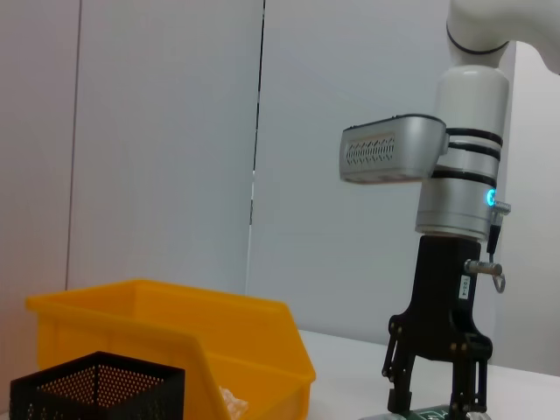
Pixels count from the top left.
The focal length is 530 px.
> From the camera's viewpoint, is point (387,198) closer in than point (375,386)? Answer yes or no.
No.
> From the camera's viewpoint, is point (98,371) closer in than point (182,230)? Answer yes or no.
Yes.
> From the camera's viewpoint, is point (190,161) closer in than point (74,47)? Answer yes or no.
No.
